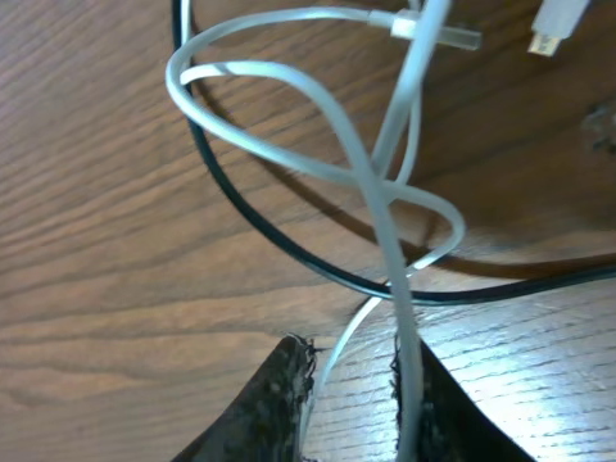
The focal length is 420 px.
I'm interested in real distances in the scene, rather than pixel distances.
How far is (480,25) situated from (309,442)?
16.5 centimetres

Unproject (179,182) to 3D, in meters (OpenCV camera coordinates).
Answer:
(-0.054, -0.020, 0.180)

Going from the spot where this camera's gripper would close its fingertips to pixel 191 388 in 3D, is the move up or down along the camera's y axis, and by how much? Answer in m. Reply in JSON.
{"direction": "down", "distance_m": 0.036}

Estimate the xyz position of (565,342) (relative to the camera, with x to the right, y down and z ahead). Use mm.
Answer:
(82, 35, 125)

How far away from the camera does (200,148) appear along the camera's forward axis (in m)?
0.17

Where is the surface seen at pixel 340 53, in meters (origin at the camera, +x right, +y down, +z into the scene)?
(0.012, -0.062, 0.144)

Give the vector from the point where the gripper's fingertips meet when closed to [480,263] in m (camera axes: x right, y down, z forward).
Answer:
(0.049, -0.024, 0.038)

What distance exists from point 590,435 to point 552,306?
0.144 ft

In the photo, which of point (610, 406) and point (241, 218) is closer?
point (610, 406)

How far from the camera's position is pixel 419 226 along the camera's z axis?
0.14 meters

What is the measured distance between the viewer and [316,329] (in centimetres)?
16.2

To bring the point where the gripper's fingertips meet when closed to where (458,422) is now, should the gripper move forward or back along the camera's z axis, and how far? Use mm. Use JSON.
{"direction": "back", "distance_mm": 33}

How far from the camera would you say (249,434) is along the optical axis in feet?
0.20

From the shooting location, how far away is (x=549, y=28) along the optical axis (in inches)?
4.52

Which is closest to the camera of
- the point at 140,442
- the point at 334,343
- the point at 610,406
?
the point at 610,406

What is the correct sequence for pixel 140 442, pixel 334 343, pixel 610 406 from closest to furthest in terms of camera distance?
pixel 610 406 < pixel 334 343 < pixel 140 442

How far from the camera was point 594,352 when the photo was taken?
12.2 centimetres

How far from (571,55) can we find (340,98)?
7.3 centimetres

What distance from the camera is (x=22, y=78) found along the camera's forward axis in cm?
21.2

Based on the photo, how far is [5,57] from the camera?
0.703 ft

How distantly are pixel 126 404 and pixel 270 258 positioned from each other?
0.11 m

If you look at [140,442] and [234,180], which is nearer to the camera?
[234,180]

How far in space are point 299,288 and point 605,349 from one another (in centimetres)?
10.4

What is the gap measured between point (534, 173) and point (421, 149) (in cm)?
3.6

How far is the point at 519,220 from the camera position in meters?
0.13

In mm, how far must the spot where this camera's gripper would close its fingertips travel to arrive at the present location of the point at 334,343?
65

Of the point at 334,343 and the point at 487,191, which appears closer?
the point at 487,191
